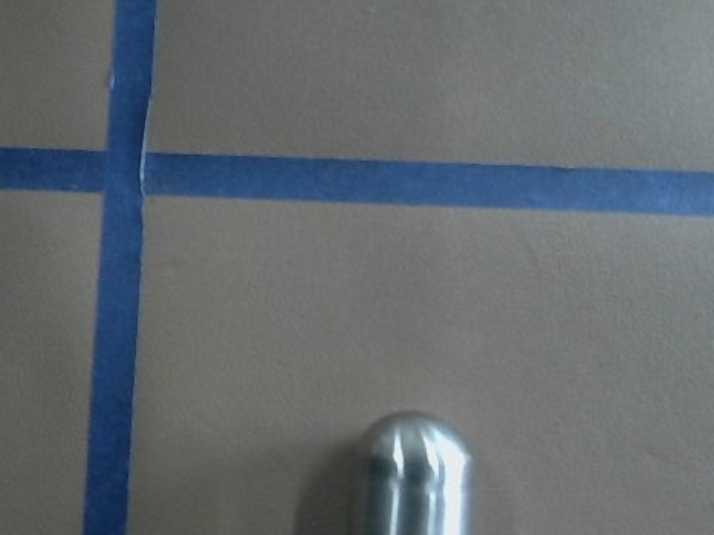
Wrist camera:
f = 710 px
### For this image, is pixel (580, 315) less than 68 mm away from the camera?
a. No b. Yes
a

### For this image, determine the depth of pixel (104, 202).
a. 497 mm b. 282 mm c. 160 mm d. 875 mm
c

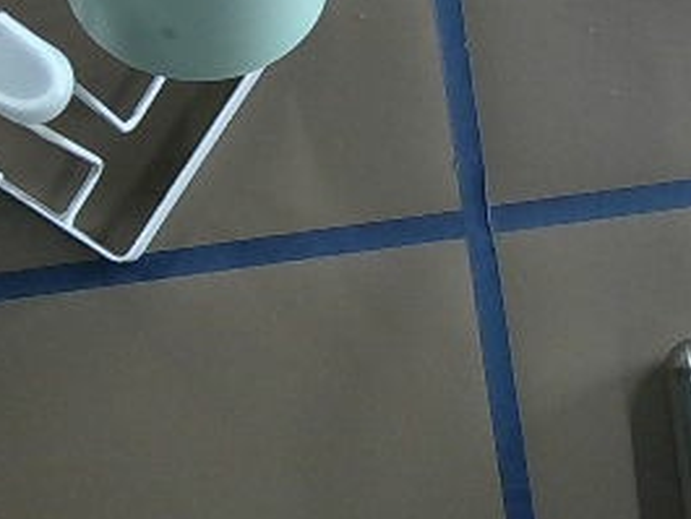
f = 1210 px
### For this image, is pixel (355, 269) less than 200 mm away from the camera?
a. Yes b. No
b

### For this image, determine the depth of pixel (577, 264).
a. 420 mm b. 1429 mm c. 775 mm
a

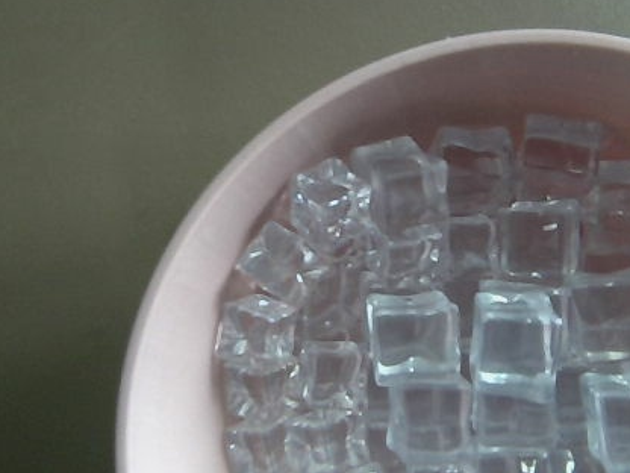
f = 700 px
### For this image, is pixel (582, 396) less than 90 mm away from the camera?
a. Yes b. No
b

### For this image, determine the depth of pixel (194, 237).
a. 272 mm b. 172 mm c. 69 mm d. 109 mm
b

